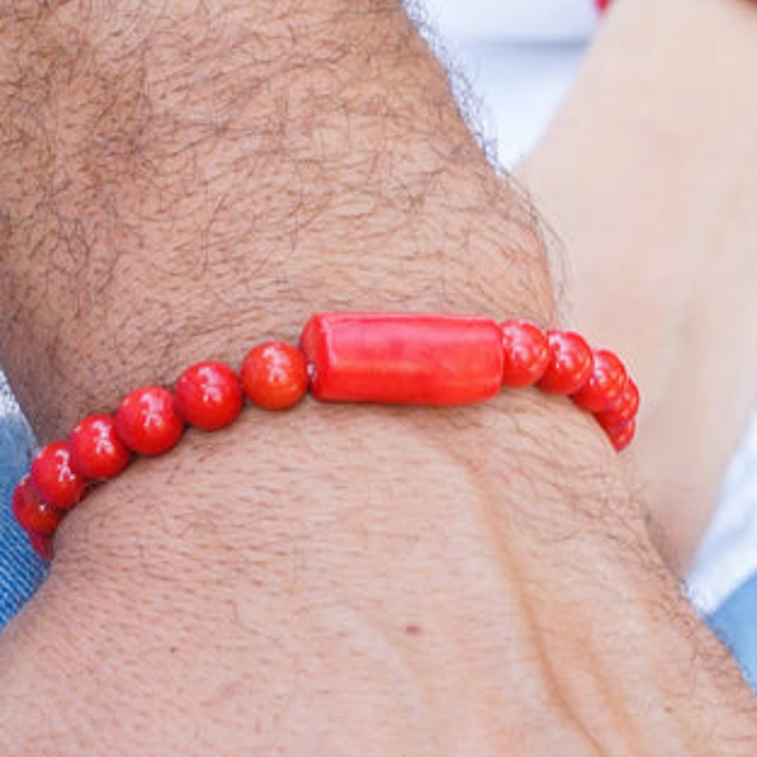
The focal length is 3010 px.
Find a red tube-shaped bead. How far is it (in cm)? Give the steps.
Location: (402, 359)
Endpoints: (303, 351), (501, 363)
Size in pixels = √((501 − 303)² + (363 − 351)²) = 198 px
Actual size ≈ 2.6 cm
Depth = focal length × actual size / size in pixels = 3010 × 2.6 / 198 = 39.5 cm
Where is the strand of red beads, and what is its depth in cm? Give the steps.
Location: (327, 378)
Endpoints: (32, 460), (613, 354)
Size in pixels = √((613 − 32)² + (460 − 354)²) = 591 px
Actual size ≈ 7.7 cm
Depth = focal length × actual size / size in pixels = 3010 × 7.7 / 591 = 39.2 cm
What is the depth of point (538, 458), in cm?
40.4
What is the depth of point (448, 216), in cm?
41.7
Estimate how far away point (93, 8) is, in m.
0.41
